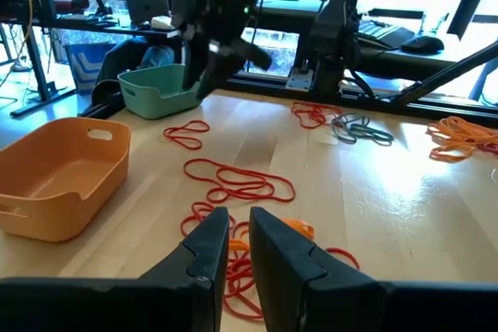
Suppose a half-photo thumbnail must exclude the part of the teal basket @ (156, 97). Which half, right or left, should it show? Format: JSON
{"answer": "right"}
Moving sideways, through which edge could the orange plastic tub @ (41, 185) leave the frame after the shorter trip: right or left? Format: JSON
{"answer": "left"}
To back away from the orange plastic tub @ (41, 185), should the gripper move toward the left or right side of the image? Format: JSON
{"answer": "right"}
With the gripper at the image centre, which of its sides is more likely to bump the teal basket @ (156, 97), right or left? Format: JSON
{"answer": "left"}
